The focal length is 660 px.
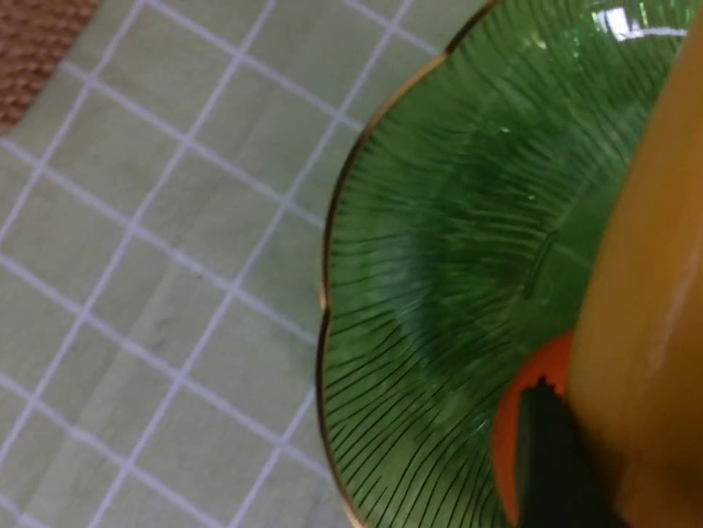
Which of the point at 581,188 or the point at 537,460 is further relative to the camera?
the point at 581,188

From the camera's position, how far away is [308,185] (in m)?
0.269

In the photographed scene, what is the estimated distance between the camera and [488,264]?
0.828 ft

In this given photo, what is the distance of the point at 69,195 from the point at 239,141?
0.074 m

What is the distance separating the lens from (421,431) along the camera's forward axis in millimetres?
246

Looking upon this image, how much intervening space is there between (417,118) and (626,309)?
15.9 cm

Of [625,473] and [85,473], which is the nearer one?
[625,473]

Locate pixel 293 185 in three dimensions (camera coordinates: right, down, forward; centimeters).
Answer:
(-2.3, -3.2, 27.1)

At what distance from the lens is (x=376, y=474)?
23.0 cm

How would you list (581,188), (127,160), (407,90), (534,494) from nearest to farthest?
(534,494) → (407,90) → (581,188) → (127,160)

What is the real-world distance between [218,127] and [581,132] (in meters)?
0.145

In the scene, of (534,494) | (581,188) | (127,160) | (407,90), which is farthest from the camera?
(127,160)

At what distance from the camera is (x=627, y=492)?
0.276 ft

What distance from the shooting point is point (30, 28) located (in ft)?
0.833

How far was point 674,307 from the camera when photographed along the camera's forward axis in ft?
0.262

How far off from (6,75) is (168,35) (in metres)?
0.063

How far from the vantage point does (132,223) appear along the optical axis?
0.915ft

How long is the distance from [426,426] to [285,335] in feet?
0.217

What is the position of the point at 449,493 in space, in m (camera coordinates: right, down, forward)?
(0.036, 0.084, 0.240)

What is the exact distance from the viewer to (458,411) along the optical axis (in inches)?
9.78

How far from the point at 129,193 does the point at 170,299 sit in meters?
0.047

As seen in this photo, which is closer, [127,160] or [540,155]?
[540,155]

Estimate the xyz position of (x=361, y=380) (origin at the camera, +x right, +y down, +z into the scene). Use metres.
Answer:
(0.004, 0.042, 0.238)
